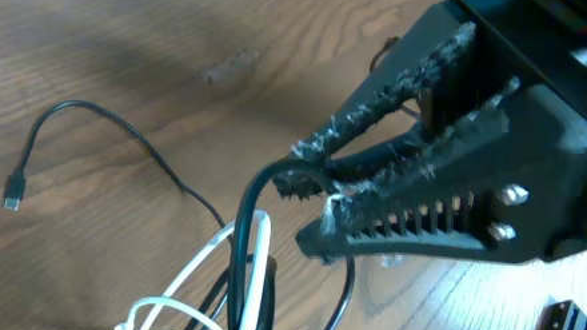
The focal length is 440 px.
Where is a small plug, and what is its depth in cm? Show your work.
Location: (14, 190)
Endpoints: (10, 208), (17, 173)
Size in pixels = sqrt((17 - 10)^2 + (208 - 173)^2) = 36 px
True size: about 2.5 cm
Distance = focal length * true size / size in pixels = 440 * 2.5 / 36 = 30.6 cm
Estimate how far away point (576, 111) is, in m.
0.101
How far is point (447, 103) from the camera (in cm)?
14.5
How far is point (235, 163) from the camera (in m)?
0.383
